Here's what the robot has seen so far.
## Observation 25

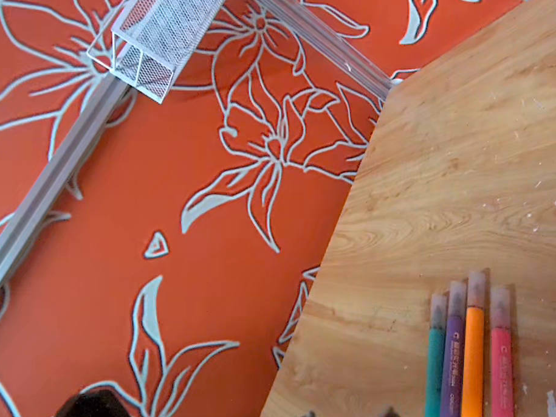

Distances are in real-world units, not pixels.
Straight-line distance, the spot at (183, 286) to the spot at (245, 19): 18.6 inches.
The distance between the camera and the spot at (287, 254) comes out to 30.2 inches.
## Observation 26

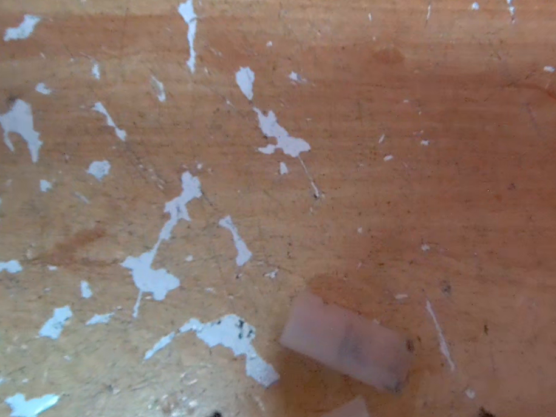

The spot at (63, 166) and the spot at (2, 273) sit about 1.3 inches from each other.
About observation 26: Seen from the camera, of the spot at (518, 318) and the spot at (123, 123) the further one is the spot at (123, 123).
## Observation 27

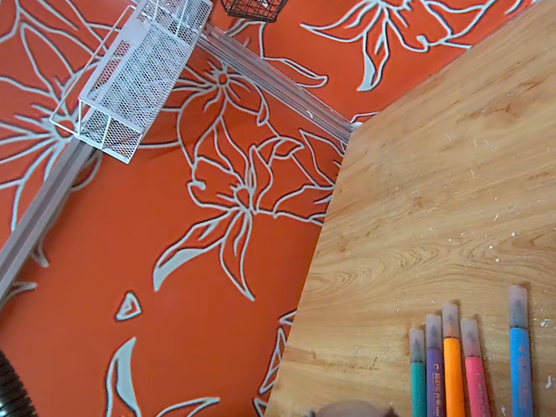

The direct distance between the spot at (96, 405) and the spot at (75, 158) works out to 13.6 inches.
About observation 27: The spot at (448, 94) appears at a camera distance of 23.2 inches.
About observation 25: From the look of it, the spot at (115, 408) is 6.0 inches from the camera.
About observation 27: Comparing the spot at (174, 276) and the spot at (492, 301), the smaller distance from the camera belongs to the spot at (492, 301).
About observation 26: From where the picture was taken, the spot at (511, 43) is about 4.8 inches away.
